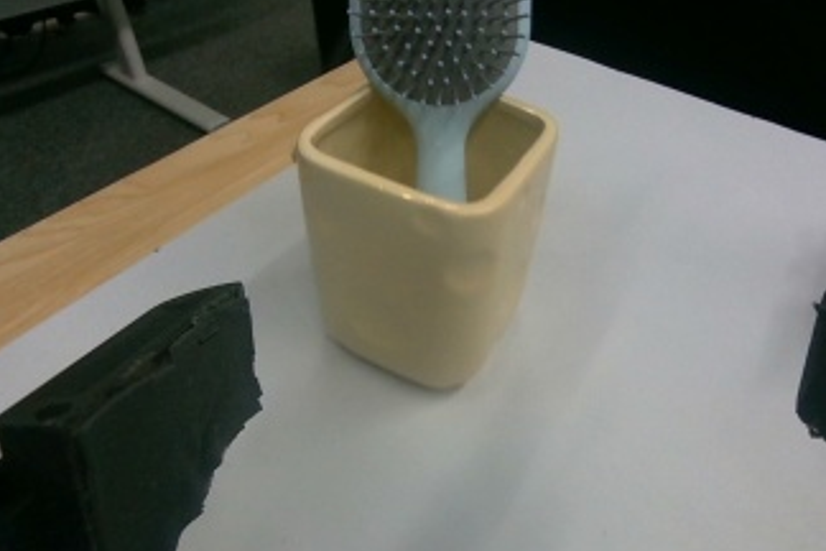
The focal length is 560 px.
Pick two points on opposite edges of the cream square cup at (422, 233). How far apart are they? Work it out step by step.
True span ~ 9.6 cm
Edges: (305, 211), (531, 254)
Apparent span = sqrt((531 - 305)**2 + (254 - 211)**2) = 230 px
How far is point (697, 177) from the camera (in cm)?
40.7
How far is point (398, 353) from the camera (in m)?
0.242
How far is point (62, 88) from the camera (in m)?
1.559
